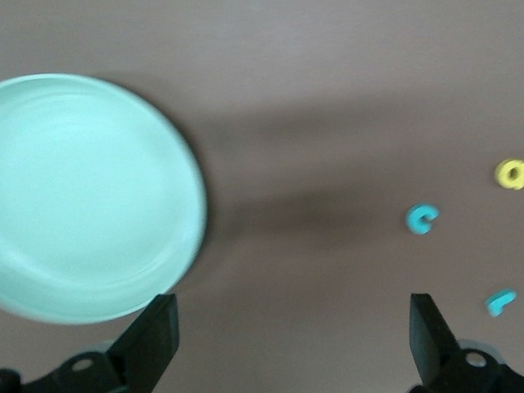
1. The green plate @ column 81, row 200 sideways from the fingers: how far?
left 183 millimeters
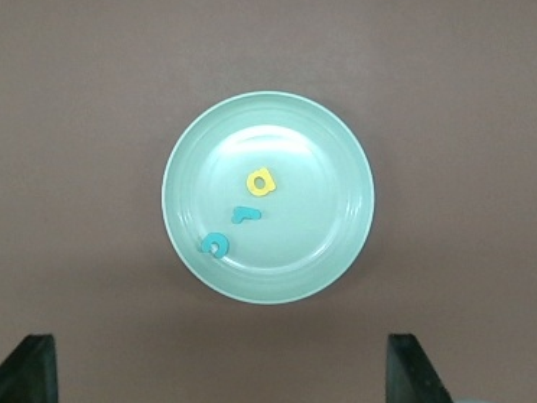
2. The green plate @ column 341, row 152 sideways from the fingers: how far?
right 88 millimeters
